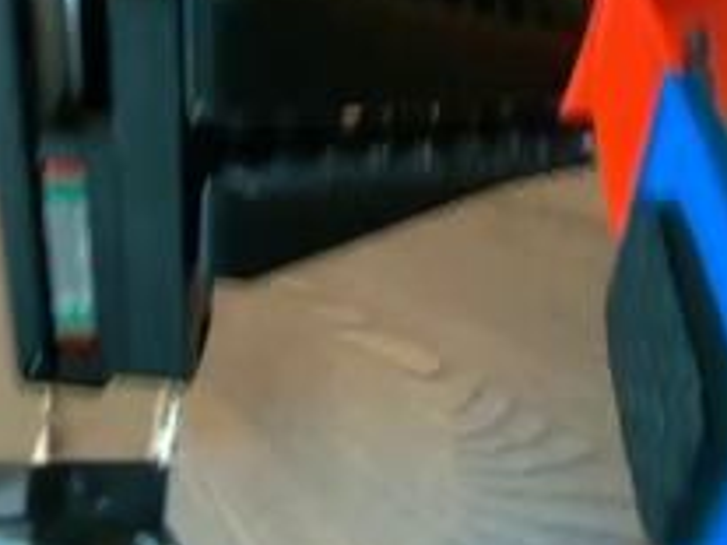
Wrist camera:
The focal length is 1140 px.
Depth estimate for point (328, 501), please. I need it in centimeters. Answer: Estimated at 69.5 centimeters.
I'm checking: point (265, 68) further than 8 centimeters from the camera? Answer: yes
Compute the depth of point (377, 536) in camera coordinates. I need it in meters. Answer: Somewhere near 0.635 meters.
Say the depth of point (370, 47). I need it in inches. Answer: That's 5.7 inches.
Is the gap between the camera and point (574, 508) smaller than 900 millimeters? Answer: yes
